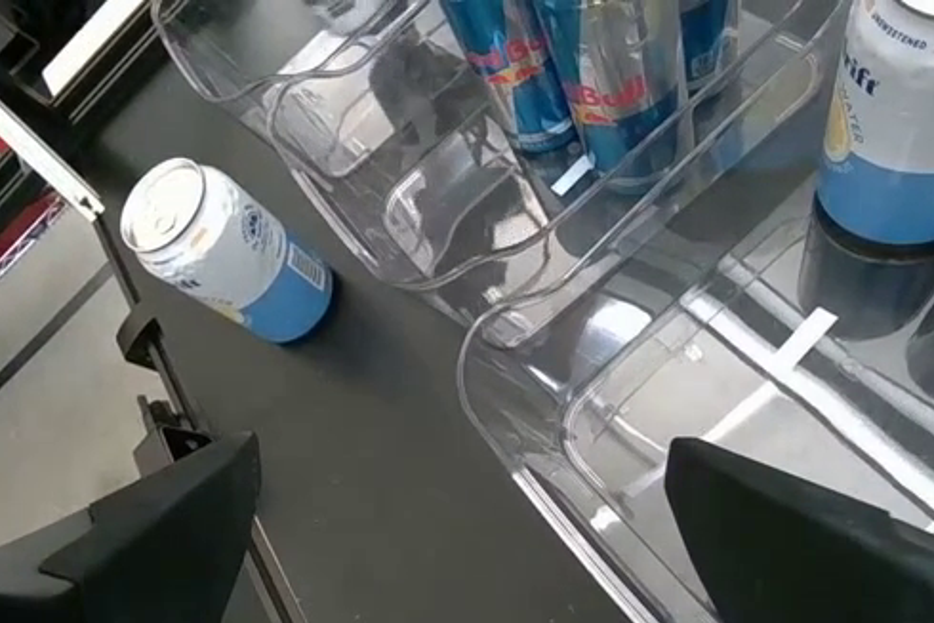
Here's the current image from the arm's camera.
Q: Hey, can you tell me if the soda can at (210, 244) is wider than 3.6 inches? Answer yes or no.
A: No.
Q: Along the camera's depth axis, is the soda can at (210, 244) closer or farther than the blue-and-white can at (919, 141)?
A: Farther.
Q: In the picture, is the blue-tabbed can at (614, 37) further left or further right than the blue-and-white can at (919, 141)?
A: Left.
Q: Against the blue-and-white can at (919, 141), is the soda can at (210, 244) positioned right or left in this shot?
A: Left.
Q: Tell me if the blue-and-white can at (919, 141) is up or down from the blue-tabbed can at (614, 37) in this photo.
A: Down.
